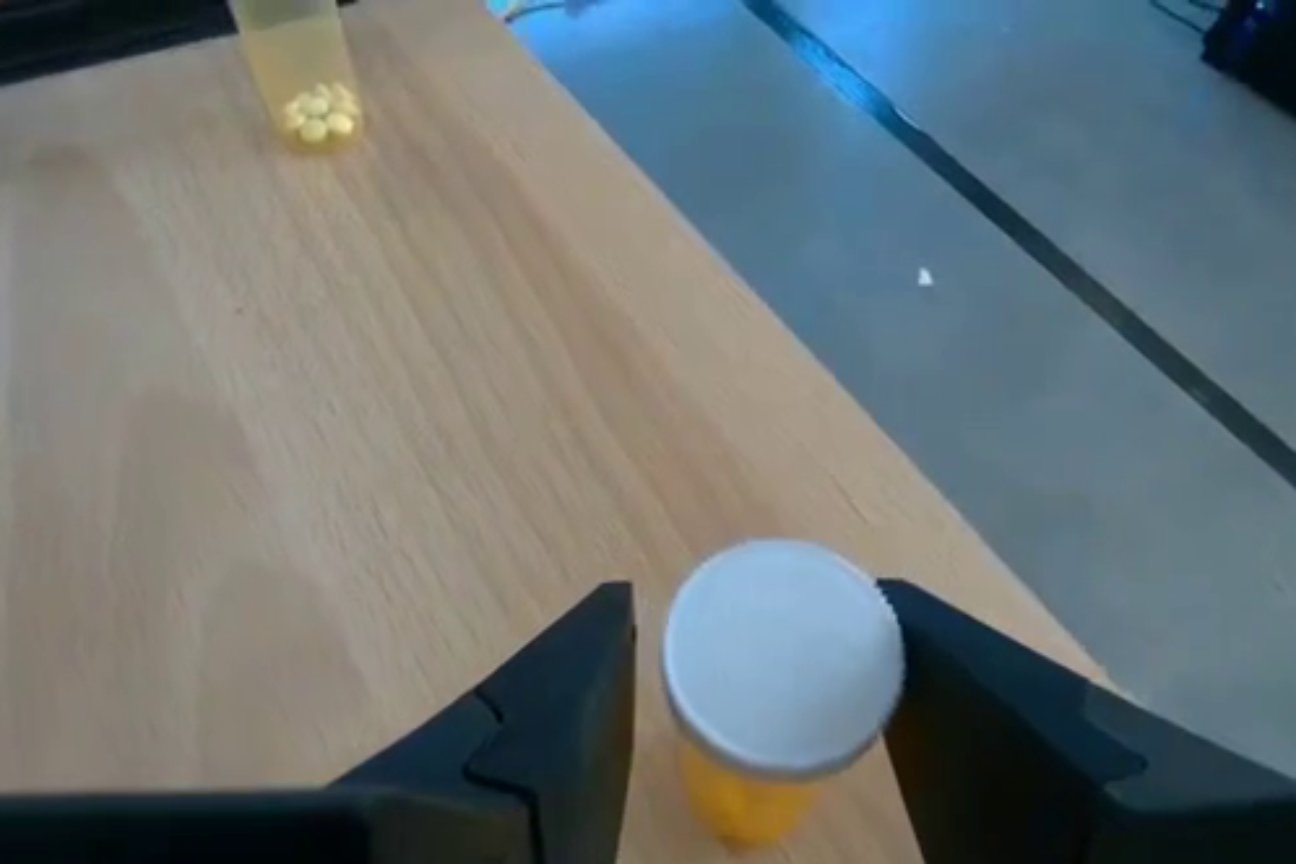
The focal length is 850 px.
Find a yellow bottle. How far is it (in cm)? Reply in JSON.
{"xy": [779, 683], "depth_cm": 8.8}
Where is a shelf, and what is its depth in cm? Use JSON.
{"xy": [227, 498], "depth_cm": 16.2}
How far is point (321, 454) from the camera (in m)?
0.169
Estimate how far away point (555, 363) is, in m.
0.188
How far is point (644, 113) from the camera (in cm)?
185.0
